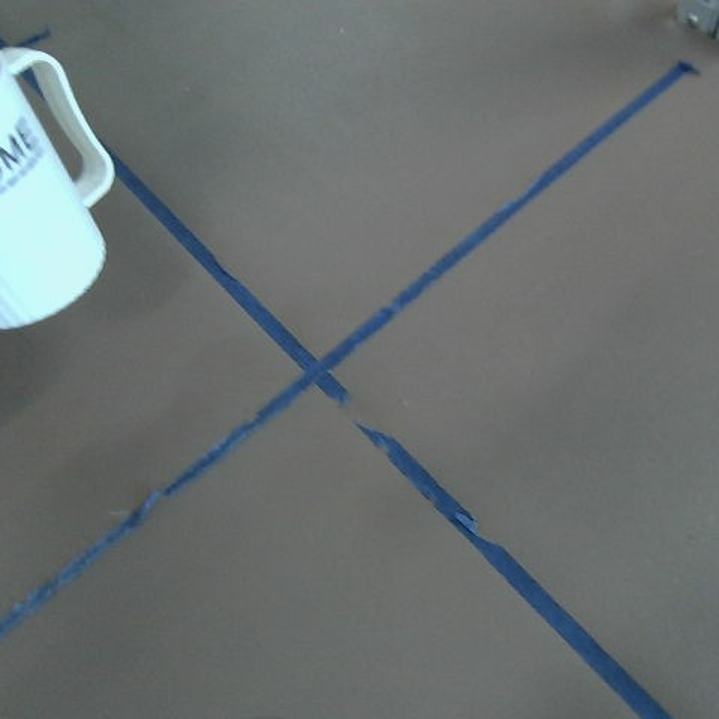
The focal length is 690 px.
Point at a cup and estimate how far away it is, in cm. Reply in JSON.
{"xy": [11, 285], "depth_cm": 31.8}
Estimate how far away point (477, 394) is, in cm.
38.4
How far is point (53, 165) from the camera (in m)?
0.315
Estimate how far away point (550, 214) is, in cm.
44.0
